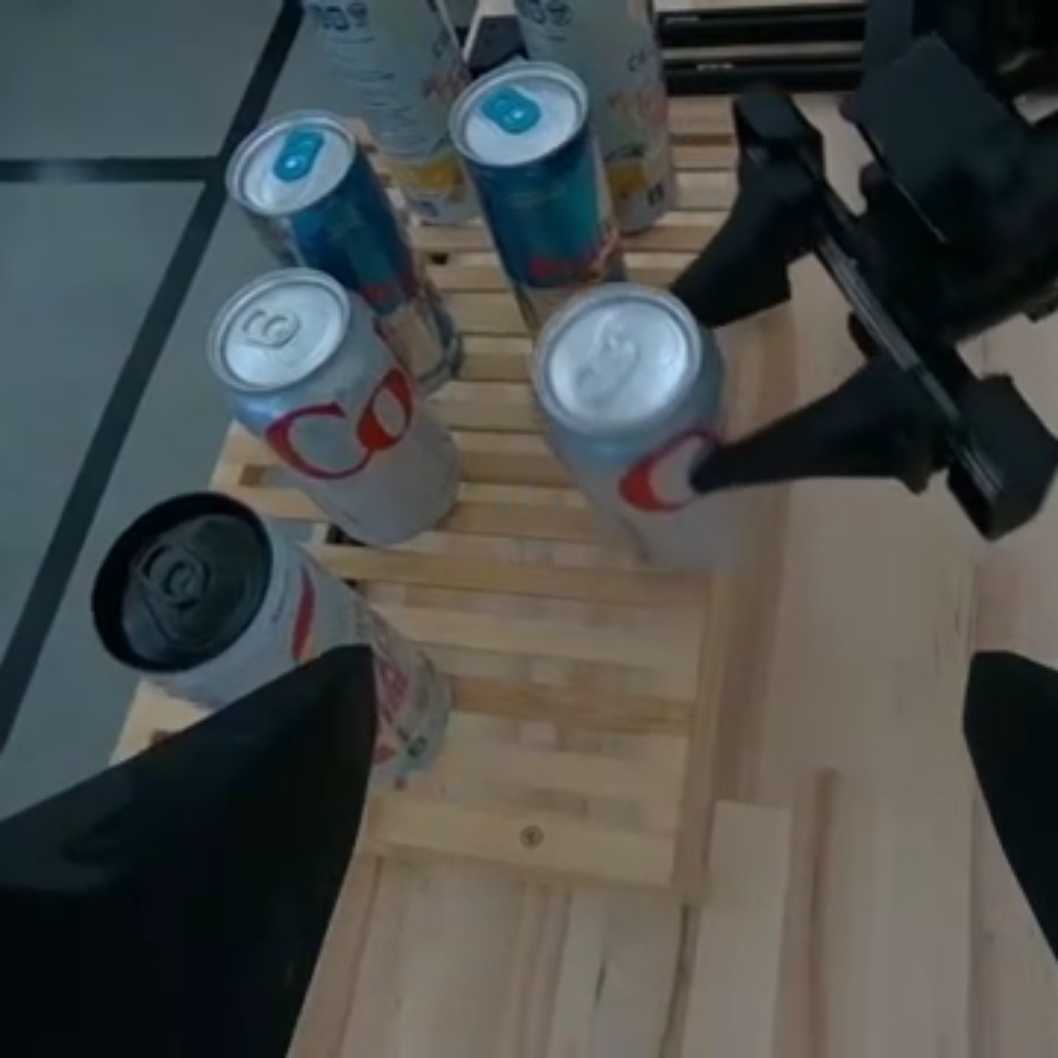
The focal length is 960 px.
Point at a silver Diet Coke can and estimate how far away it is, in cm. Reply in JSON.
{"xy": [221, 606], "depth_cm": 25.8}
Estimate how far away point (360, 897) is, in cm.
53.6
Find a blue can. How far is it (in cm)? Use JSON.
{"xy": [304, 189], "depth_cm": 35.1}
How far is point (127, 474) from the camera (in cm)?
182.8
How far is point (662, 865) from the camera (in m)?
0.358
